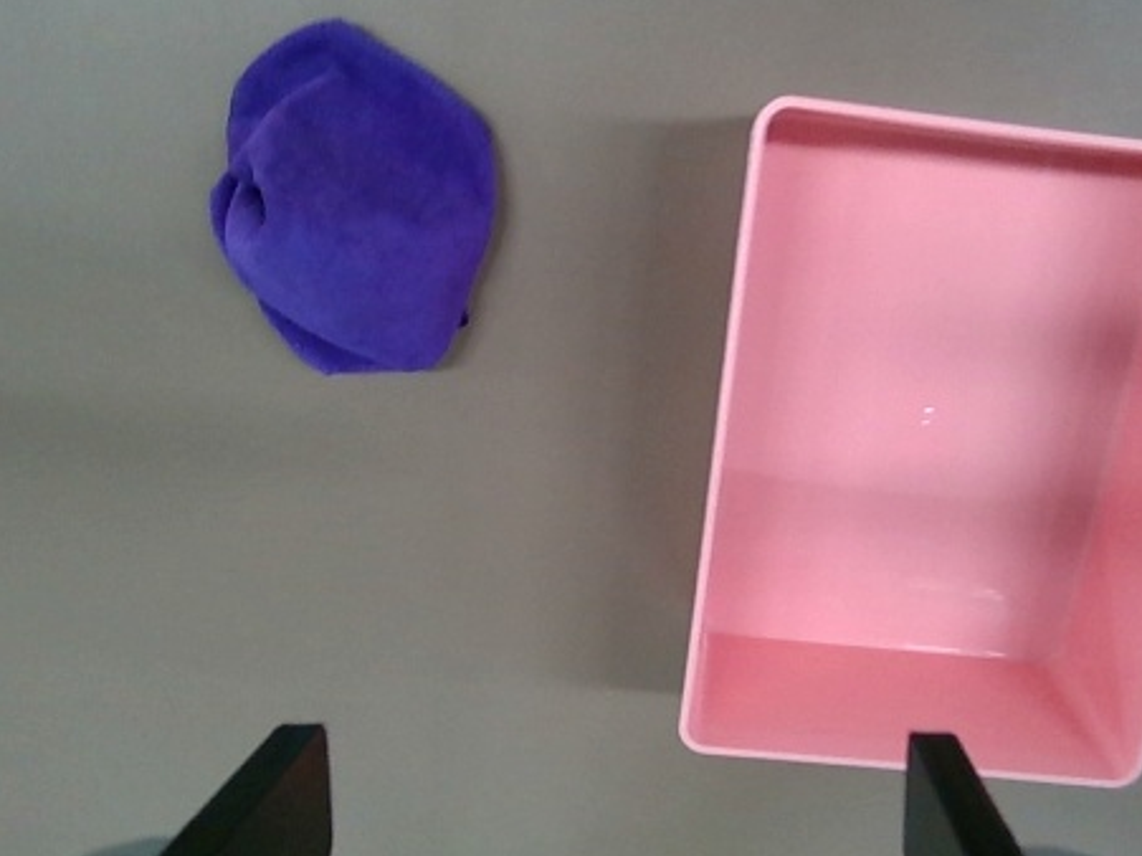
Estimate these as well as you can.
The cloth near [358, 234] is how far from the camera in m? 0.462
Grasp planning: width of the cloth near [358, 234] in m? 0.130
